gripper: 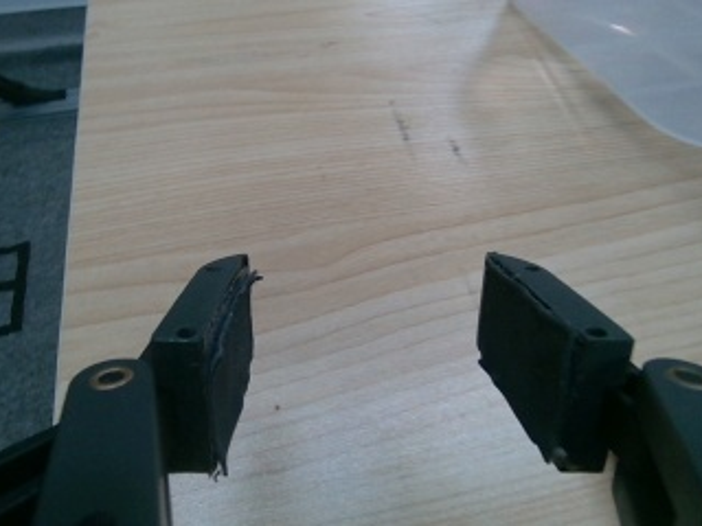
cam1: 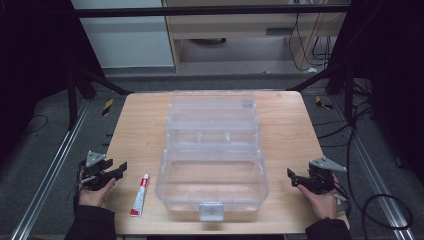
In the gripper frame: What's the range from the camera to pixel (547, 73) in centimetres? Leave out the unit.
26.0

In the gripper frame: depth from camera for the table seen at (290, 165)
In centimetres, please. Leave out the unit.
20.9

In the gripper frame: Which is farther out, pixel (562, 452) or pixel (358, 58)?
pixel (358, 58)

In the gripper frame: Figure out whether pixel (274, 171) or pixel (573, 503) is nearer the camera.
pixel (573, 503)

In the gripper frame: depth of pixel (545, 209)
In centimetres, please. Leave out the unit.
20.5

